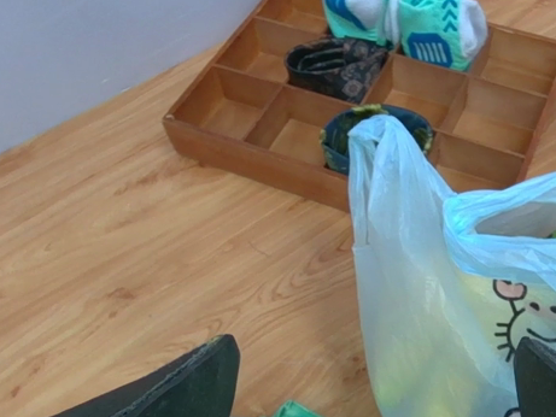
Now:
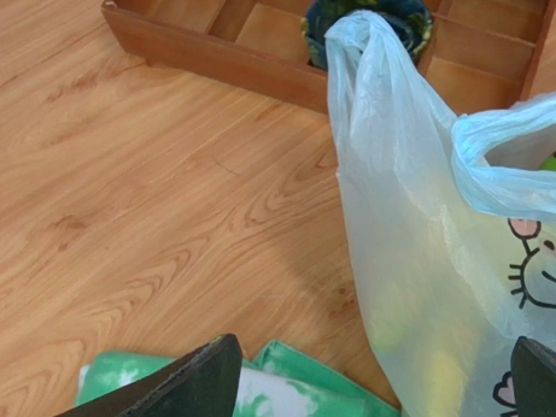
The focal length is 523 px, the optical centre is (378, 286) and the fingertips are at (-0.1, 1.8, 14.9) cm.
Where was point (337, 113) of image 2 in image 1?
[355, 199]
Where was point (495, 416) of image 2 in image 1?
out of view
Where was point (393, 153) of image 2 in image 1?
[399, 223]
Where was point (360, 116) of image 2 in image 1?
[375, 194]
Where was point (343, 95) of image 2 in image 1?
[361, 183]
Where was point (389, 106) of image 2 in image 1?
[397, 186]
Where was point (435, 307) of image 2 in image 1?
[433, 362]
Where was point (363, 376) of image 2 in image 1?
out of view
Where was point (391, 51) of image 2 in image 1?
[401, 142]
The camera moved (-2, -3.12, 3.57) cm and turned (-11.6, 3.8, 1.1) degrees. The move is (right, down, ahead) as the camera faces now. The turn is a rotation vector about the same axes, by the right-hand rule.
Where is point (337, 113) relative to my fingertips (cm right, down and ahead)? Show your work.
Same point in image 1: (355, 199)
Lens distortion: small
With the camera's turn undone = (355, 199) rotated by (11.6, -3.8, -1.1) degrees = (315, 85)
Parallax in y = 85 - 113 = -28 px
Pixels from centre = 85 - 286 = -201 px
Depth = (focal length * move down - pixels from centre * move ahead) / parallax = (523 * (-3.12) - (-201) * 3.57) / (-28) = (-1631.76 - (-717.57)) / (-28) = -914.19 / (-28) = 32.6 cm
Right of the camera = (x - centre x) * depth / focal length = (337 - 378) * 32.6 / 523 = -2.6 cm
Down from the camera = (y - centre y) * depth / focal length = (113 - 286) * 32.6 / 523 = -10.8 cm
From the fingertips = (right, down, depth) - fingertips = (-2.6, -10.8, 32.6) - (-0.1, 1.8, 14.9) = (-2.5, -12.6, 17.7) cm
Between the fingers? no
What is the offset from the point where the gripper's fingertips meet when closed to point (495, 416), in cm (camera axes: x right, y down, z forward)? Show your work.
Same point in image 1: out of view, so can't triangulate
Depth: about 28.7 cm
Right of the camera = (x - centre x) * depth / focal length = (495 - 378) * 28.7 / 523 = 6.4 cm
Down from the camera = (y - centre y) * depth / focal length = (416 - 286) * 28.7 / 523 = 7.1 cm
From the fingertips = (right, down, depth) - fingertips = (6.4, 7.1, 28.7) - (-0.1, 1.8, 14.9) = (6.5, 5.3, 13.8) cm
Between the fingers? no
